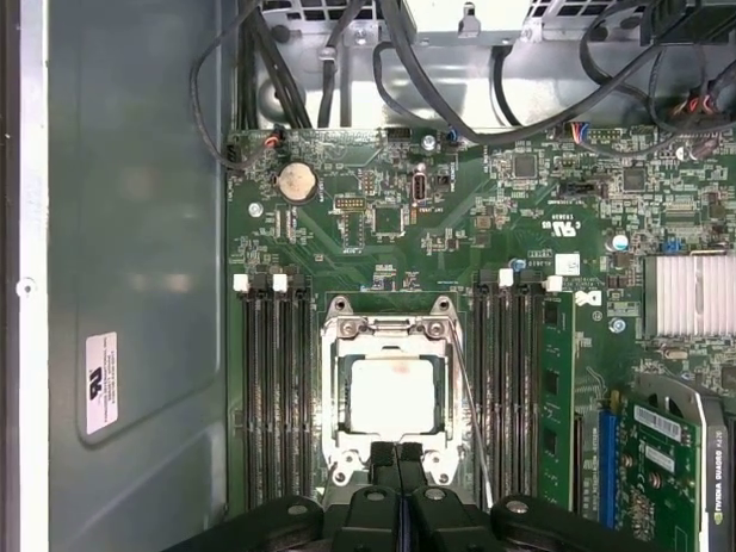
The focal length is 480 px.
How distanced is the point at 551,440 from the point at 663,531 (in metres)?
0.056

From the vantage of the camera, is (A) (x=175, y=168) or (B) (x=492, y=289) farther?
(B) (x=492, y=289)

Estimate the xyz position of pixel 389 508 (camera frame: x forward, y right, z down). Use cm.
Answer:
(10.6, 0.5, 5.3)

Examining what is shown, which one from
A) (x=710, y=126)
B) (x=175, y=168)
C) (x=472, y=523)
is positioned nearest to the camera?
(x=472, y=523)

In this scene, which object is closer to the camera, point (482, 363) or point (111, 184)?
point (111, 184)

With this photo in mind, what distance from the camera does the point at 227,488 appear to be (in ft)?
0.849

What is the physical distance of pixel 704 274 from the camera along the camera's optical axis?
24.0 cm

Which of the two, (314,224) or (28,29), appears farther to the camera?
(314,224)

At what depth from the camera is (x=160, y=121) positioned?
0.190 metres

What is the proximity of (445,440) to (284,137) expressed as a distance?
18.0cm

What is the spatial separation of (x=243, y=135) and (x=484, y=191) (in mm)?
135

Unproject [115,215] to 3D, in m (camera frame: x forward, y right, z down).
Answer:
(0.157, -0.084, -0.020)

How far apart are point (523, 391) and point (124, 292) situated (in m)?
0.195

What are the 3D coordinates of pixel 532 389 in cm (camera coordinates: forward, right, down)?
(24.9, 8.7, 6.0)

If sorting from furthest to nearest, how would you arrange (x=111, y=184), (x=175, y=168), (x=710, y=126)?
(x=710, y=126), (x=175, y=168), (x=111, y=184)

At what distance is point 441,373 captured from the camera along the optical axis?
249mm

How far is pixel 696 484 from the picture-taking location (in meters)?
0.180

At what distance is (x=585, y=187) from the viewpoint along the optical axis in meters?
0.244

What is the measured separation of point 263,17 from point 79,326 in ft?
0.654

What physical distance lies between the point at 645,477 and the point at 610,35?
236 mm

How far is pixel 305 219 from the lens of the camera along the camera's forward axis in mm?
258

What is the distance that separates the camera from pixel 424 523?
10.1 cm

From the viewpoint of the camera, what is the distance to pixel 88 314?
0.144 metres
